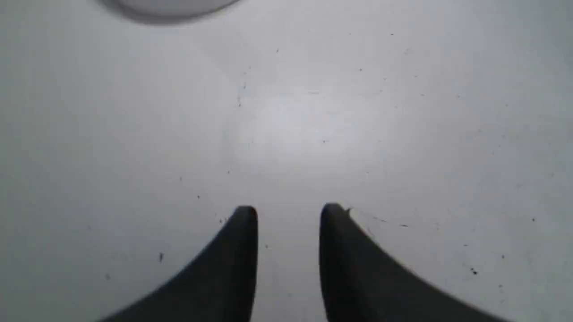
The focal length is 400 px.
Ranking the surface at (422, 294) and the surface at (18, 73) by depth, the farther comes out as the surface at (18, 73).
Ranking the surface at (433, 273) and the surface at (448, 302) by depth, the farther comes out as the surface at (433, 273).
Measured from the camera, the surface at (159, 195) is 0.24 m away.
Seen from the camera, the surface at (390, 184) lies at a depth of 0.23 m.
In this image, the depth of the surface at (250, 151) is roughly 0.25 m.
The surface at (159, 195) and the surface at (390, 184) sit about 0.13 m from each other.
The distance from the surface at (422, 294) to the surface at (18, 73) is 0.31 m.
